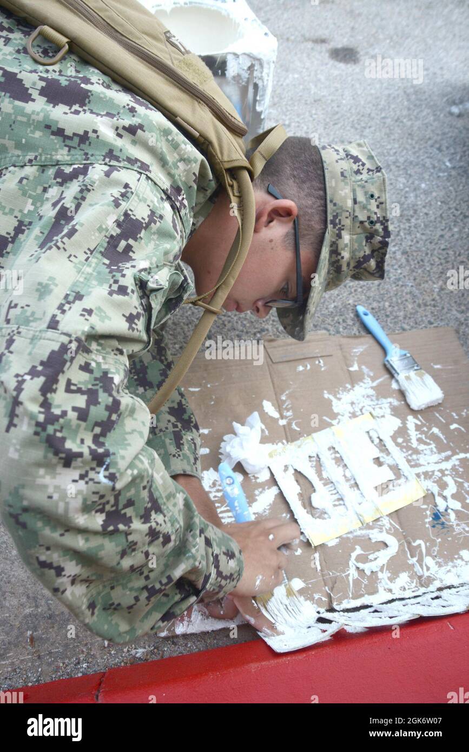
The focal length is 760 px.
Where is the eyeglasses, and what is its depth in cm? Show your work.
Position in the image: (298, 267)
Edge pixels: (270, 183), (292, 308)
Size in the image = √((292 - 270)² + (308 - 183)²) = 127 px
Physical size ≈ 16.6 cm
Depth = focal length · physical size / size in the image = 760 · 16.6 / 127 = 99.3 cm
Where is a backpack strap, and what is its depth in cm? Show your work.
Position in the image: (233, 257)
Edge pixels: (154, 413), (276, 126)
Size in the image = √((276 - 154)² + (413 - 126)²) = 312 px
Physical size ≈ 35.9 cm
Depth = focal length · physical size / size in the image = 760 · 35.9 / 312 = 87.4 cm
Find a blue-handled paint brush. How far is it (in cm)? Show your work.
Position in the image: (237, 501)
Edge pixels: (219, 463), (291, 594)
Size in the image = √((291 - 219)² + (594 - 463)²) = 149 px
Physical size ≈ 20.7 cm
Depth = focal length · physical size / size in the image = 760 · 20.7 / 149 = 105.6 cm
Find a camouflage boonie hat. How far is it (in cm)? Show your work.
Position in the image: (347, 228)
Edge pixels: (303, 339), (369, 146)
Size in the image = √((369 - 303)² + (339 - 146)²) = 204 px
Physical size ≈ 24.9 cm
Depth = focal length · physical size / size in the image = 760 · 24.9 / 204 = 92.8 cm
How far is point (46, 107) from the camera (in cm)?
73.5
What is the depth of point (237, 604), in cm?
94.4
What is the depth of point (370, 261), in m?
0.956
